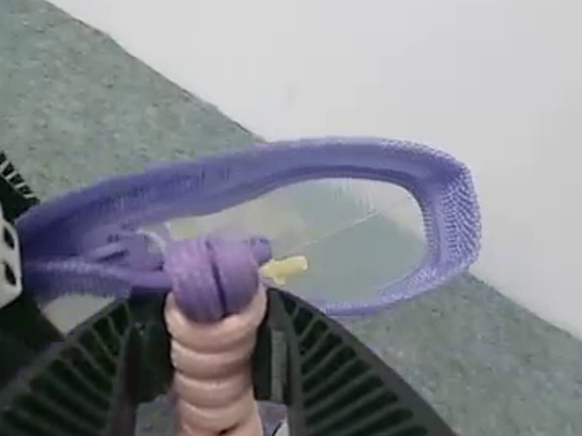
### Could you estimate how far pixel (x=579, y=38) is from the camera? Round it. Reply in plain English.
That's 0.44 meters.

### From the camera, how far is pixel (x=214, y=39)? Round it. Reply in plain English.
About 0.53 meters from the camera.

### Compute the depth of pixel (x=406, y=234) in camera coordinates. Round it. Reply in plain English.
It's about 0.54 meters away.

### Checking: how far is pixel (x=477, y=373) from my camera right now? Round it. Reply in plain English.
Roughly 0.46 meters from the viewpoint.

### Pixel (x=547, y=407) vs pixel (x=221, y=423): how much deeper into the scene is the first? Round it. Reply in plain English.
Approximately 0.33 meters.

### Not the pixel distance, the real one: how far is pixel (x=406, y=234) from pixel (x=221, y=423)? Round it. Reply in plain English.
Looks like 0.42 meters.

